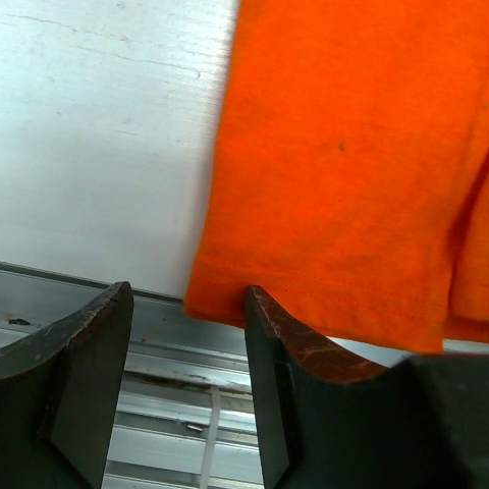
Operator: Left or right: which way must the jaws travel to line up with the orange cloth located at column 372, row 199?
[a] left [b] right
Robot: b
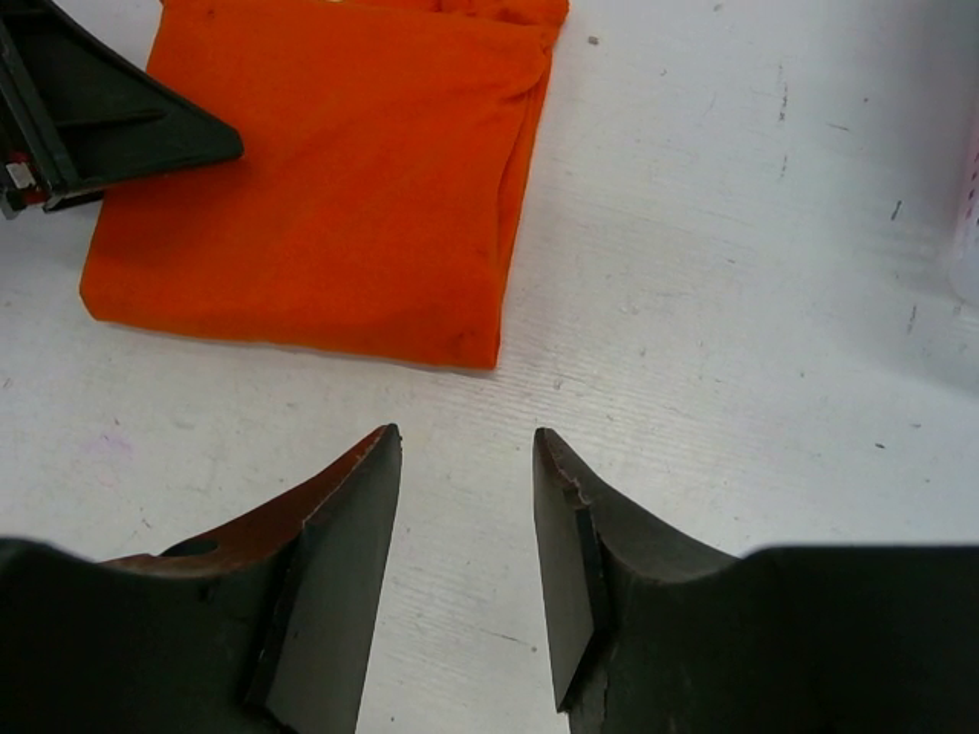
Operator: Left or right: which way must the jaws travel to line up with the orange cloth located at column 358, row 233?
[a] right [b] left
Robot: b
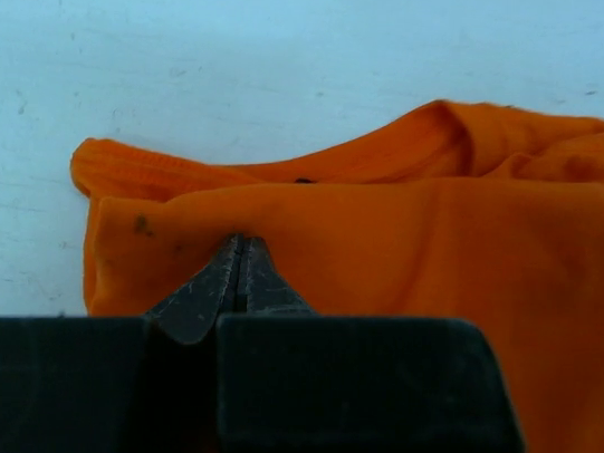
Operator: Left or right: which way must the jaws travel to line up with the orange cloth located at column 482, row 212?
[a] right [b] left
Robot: a
